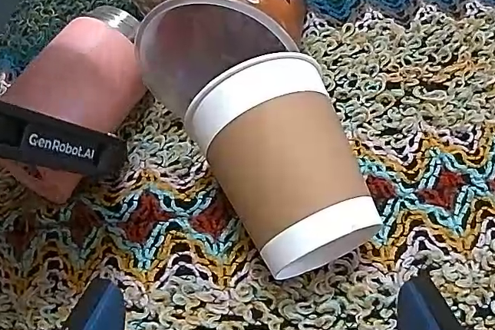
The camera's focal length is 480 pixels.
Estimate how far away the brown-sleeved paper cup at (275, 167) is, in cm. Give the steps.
Physical span ≈ 5.7 cm
Opposite edges: (225, 194), (343, 132)
Apparent span = √((343 − 225)² + (194 − 132)²) = 133 px
Depth = focal length × physical span / apparent span = 480 × 5.7 / 133 = 20.6 cm
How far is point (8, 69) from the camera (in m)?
0.33
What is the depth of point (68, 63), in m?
0.23
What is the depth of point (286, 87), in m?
0.20
